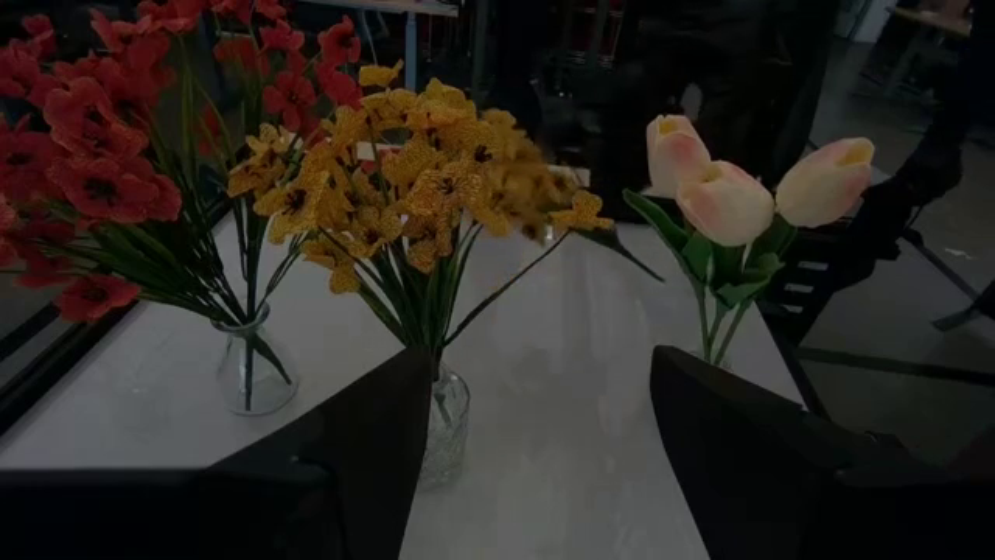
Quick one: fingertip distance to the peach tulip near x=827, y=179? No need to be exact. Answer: 18 centimeters
